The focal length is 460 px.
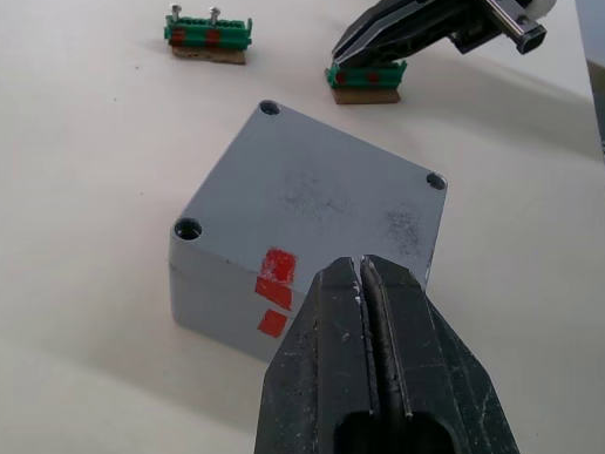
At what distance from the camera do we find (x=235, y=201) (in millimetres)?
146

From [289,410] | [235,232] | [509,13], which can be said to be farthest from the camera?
[509,13]

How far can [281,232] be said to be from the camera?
143mm

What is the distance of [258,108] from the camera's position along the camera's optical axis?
0.570 feet

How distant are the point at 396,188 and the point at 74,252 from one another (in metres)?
0.126

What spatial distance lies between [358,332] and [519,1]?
0.245 meters

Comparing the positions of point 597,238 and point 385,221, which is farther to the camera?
point 597,238

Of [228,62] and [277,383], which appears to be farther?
[228,62]

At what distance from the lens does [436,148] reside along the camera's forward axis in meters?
0.267

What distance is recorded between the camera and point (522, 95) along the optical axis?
13.19 inches

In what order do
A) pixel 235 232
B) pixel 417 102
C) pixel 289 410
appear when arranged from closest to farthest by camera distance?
1. pixel 289 410
2. pixel 235 232
3. pixel 417 102

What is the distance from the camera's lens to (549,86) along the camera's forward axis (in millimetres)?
355

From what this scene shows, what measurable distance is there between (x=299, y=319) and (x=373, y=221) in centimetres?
8.4

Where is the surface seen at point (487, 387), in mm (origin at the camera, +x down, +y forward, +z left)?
(22, 63, -26)

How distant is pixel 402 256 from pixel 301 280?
0.032m

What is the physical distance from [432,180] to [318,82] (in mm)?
131

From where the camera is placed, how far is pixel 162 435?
0.149 meters

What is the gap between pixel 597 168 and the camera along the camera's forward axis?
1.001 feet

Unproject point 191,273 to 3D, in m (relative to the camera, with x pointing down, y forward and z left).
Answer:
(0.015, 0.144, 0.034)

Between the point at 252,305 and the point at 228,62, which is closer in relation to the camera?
the point at 252,305

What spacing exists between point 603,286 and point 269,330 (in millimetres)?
195

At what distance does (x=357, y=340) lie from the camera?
6.7cm

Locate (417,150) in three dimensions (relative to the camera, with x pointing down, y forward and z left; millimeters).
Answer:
(-43, 261, -66)
